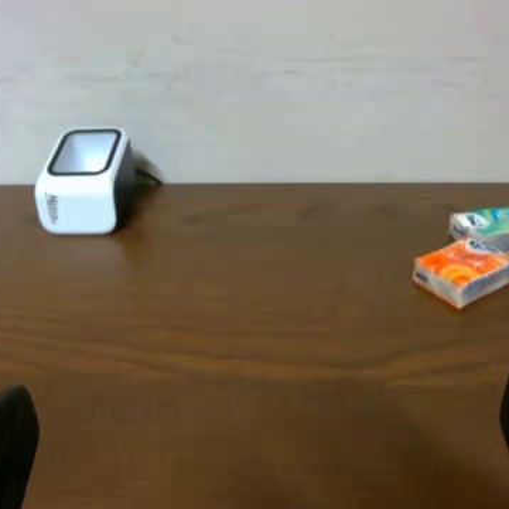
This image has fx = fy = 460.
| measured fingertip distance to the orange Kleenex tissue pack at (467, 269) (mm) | 334 |
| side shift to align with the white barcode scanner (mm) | left: 184 |
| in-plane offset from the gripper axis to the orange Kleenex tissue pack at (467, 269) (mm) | right: 172; down: 99 |
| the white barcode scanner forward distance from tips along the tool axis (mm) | 401 |
